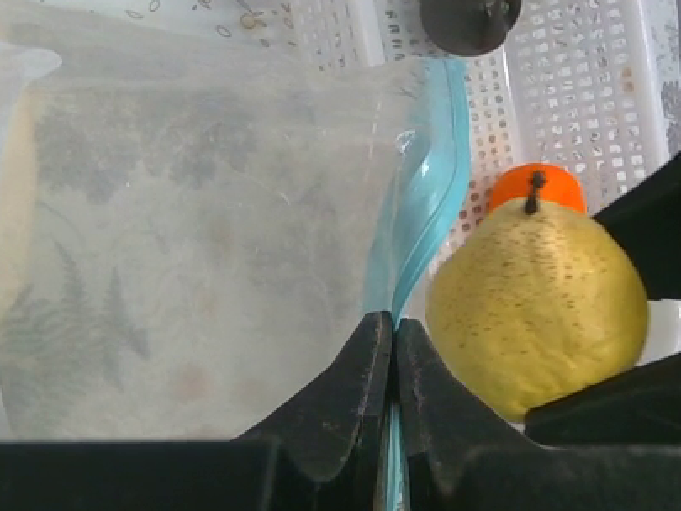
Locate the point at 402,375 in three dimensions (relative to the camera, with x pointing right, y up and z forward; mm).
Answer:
(10, -19, 106)

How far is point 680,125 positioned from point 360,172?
46.6 cm

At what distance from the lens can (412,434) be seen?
0.272 ft

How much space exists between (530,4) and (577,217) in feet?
1.116

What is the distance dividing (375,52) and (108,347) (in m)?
0.188

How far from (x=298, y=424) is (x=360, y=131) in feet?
1.121

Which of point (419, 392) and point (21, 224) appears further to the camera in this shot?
point (21, 224)

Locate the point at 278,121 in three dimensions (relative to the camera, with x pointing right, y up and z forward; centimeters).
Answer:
(-3.5, 7.7, 38.4)

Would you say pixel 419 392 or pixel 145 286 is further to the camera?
pixel 145 286

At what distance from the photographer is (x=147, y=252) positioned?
0.339 metres

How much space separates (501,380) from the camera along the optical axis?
0.658ft

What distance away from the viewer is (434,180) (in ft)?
0.504

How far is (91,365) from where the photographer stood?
1.058 ft

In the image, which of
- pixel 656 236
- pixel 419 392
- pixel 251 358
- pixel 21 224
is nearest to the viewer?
pixel 419 392

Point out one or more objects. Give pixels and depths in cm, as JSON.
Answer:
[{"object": "zipper", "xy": [441, 172], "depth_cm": 15.5}, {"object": "zip-top bag", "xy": [195, 215], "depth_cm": 35.5}]

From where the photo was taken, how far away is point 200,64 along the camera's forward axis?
356mm

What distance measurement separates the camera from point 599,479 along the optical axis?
0.104 ft

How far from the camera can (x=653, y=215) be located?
0.772 ft
